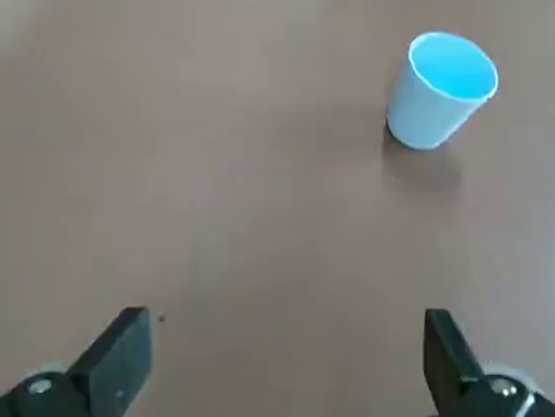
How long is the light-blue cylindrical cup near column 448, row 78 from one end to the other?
0.102 m.
